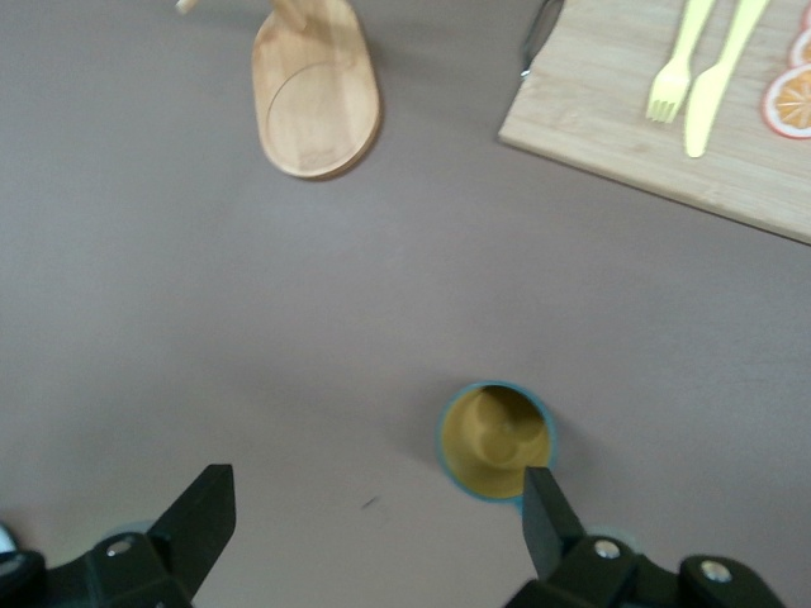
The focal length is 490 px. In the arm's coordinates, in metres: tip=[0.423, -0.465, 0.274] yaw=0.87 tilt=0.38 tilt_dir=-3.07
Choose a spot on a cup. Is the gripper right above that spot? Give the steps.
Cup: pixel (497, 431)
Going straight down, the gripper lands at: (484, 434)
Gap right in the image ≈ 0.011 m
Gap up in the image ≈ 0.003 m
Image right, in the arm's axes = (cos(yaw), sin(yaw)) = (cos(0.87), sin(0.87)) = (0.645, 0.764)
Image up, in the arm's axes = (-sin(yaw), cos(yaw)) = (-0.764, 0.645)
Move = gap right · image right + gap up · image up = 0.011 · (0.645, 0.764) + 0.003 · (-0.764, 0.645) = (0.005, 0.010) m
Goal = tip + move = (0.423, -0.465) + (0.005, 0.010) = (0.428, -0.455) m
Distance to move = √(0.005² + 0.010²) = 0.011 m
Lined up (within 0.02 m)? 0.011 < 0.02, so yes
